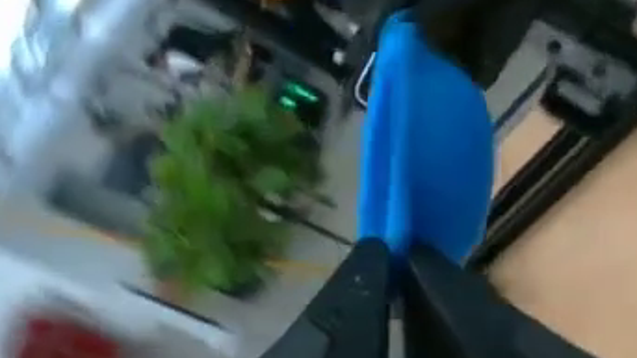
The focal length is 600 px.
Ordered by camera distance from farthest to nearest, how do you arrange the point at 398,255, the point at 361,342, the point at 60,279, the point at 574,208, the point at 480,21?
1. the point at 60,279
2. the point at 574,208
3. the point at 480,21
4. the point at 398,255
5. the point at 361,342

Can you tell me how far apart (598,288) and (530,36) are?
420 mm

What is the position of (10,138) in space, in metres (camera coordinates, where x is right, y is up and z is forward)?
(-2.278, 0.304, 4.525)

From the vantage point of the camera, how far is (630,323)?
0.53m

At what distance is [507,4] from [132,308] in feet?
16.15

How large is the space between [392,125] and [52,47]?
4899mm

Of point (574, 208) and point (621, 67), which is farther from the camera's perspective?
point (574, 208)

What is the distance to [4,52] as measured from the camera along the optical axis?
438.8 cm

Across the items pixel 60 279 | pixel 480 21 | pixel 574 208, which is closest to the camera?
pixel 480 21

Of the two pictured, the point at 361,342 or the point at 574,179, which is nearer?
the point at 361,342

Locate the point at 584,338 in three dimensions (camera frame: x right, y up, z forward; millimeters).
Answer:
(255, -153, 568)

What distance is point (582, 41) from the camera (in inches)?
9.30

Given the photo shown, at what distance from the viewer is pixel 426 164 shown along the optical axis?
111 millimetres

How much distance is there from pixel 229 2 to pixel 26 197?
4089 mm

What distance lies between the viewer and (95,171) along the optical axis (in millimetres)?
4675

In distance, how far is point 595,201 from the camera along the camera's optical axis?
64.0 cm

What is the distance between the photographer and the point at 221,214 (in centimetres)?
55.2

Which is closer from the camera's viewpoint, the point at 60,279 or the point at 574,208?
the point at 574,208

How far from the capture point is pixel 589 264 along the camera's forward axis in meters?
0.61

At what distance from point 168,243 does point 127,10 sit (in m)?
4.38

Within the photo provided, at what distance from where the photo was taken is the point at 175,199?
58.7 centimetres

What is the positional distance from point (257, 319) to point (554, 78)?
4331 millimetres

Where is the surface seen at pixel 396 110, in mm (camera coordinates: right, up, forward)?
(15, 13, 114)
